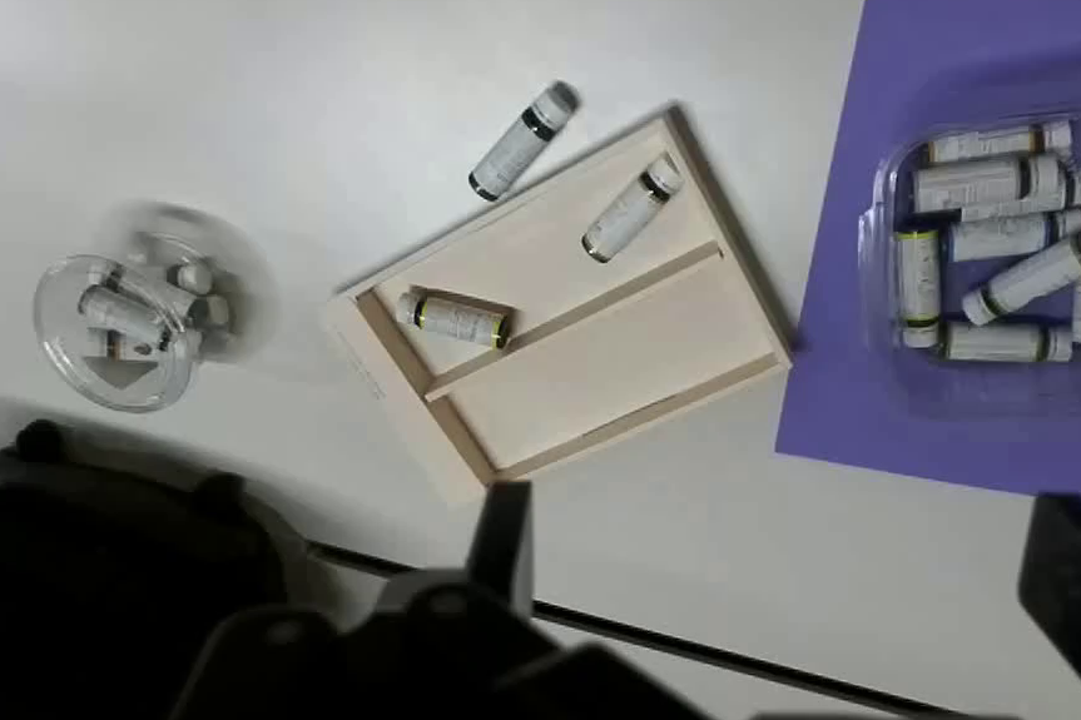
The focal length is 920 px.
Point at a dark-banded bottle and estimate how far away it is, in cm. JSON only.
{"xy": [626, 216], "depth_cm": 58.0}
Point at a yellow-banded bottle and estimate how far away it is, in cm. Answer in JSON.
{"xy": [464, 319], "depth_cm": 63.3}
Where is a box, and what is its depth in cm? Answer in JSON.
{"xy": [608, 381], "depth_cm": 65.6}
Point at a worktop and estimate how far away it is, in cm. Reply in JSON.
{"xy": [307, 87], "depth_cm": 60.2}
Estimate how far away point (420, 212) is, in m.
0.628
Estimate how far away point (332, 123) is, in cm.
61.0
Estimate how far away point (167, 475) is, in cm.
78.1
